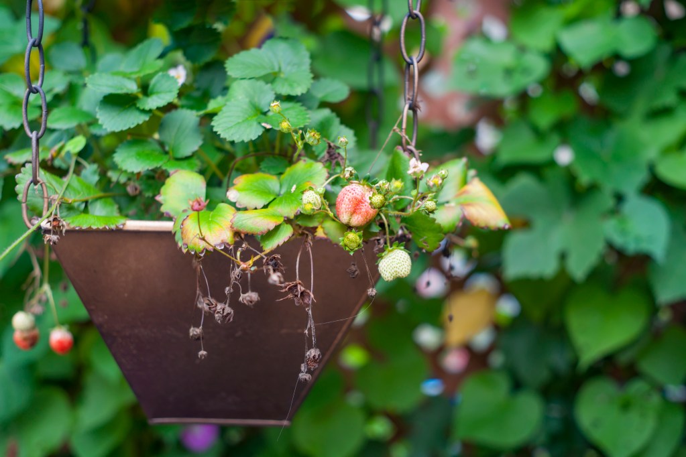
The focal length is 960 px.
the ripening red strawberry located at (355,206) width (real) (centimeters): 2
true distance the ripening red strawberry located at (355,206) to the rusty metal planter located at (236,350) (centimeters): 13
